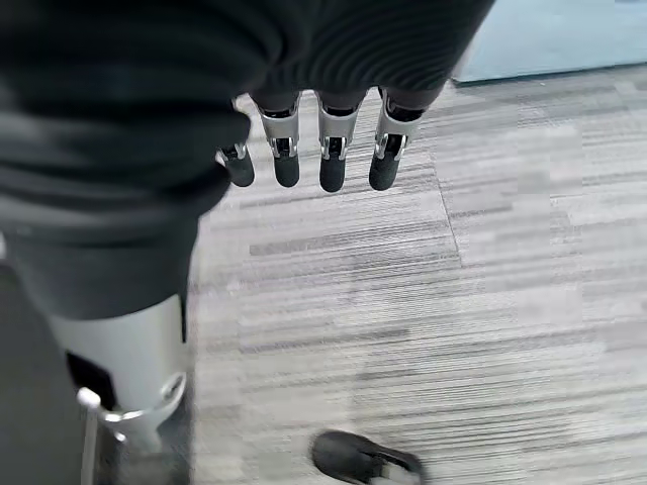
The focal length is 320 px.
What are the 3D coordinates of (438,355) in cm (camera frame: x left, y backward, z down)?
(-22.6, -55.8, 17.0)

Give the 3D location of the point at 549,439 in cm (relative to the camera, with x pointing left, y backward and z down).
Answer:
(-37.3, -49.4, 28.1)

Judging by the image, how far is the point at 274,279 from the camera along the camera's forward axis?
0.653 meters

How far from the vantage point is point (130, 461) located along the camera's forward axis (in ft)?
1.896

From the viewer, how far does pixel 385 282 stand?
617 millimetres

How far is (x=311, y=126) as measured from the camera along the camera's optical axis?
0.784 metres

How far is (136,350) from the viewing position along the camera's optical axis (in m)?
0.086

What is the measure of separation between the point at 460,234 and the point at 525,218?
128 mm

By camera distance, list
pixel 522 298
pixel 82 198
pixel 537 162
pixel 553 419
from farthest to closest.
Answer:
pixel 537 162 → pixel 522 298 → pixel 553 419 → pixel 82 198

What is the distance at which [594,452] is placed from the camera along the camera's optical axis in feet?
1.576

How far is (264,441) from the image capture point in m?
0.555

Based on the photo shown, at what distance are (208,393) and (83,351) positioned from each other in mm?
575

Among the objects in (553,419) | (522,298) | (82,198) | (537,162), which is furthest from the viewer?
(537,162)

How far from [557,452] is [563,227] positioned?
1.285 feet

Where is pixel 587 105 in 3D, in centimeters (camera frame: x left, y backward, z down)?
(-62.1, -70.7, -33.8)

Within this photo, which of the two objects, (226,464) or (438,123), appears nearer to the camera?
(226,464)

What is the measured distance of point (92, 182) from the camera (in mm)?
57

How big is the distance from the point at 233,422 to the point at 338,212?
1.491ft

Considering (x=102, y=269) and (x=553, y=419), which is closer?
(x=102, y=269)

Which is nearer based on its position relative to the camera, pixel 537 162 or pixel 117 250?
pixel 117 250

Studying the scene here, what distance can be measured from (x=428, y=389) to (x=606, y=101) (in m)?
0.753

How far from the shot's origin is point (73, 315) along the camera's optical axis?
74 mm

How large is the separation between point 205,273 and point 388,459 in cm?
48.0
